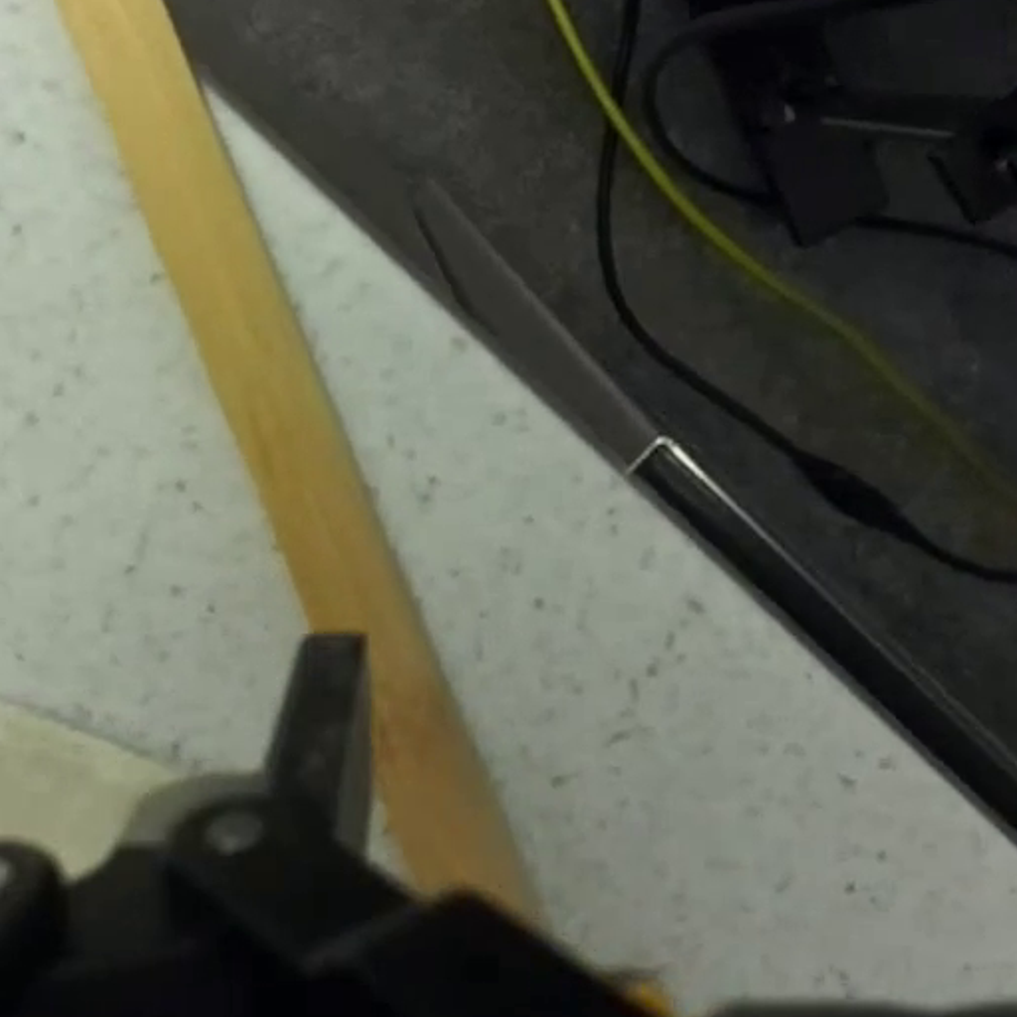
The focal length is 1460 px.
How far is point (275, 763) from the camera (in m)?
0.129
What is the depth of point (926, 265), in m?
1.073
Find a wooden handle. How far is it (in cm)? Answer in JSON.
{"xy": [435, 791], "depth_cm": 23.5}
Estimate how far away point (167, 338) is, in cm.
21.6
